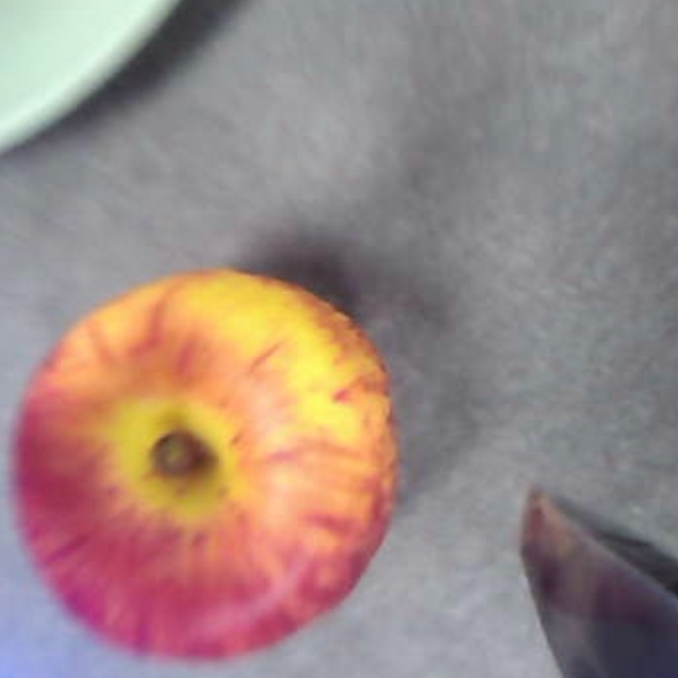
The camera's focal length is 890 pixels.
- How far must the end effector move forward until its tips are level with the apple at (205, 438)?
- 1.3 centimeters
